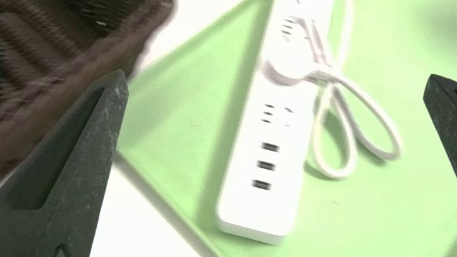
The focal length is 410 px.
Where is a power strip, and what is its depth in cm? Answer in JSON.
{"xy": [261, 186], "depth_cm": 27.0}
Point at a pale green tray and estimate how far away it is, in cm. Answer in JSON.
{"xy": [368, 256], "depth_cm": 28.1}
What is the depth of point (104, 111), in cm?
10.2
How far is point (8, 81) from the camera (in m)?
0.324
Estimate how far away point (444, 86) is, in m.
0.111
